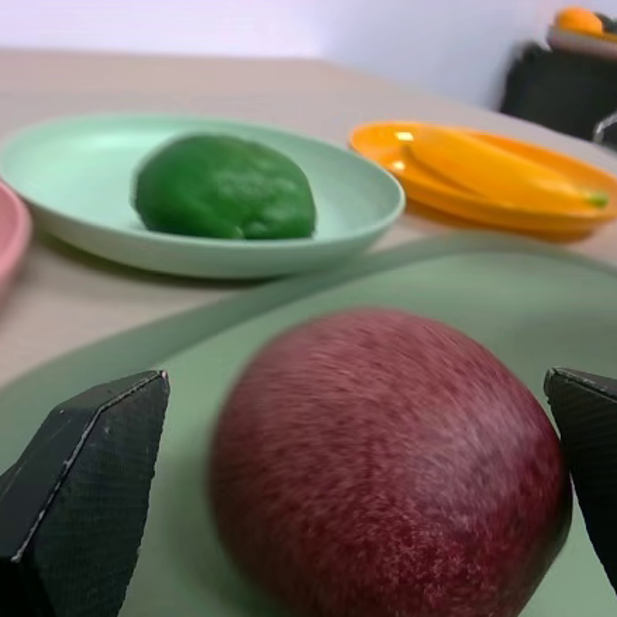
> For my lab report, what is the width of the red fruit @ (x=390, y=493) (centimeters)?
Approx. 5.9 centimeters.
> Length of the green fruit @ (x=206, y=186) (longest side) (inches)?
Approx. 2.8 inches.
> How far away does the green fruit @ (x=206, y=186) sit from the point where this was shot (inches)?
Approx. 8.6 inches.
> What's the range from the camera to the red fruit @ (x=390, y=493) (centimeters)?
Approx. 8.1 centimeters.
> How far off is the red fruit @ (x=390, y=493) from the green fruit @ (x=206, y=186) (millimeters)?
Approx. 170 millimeters.
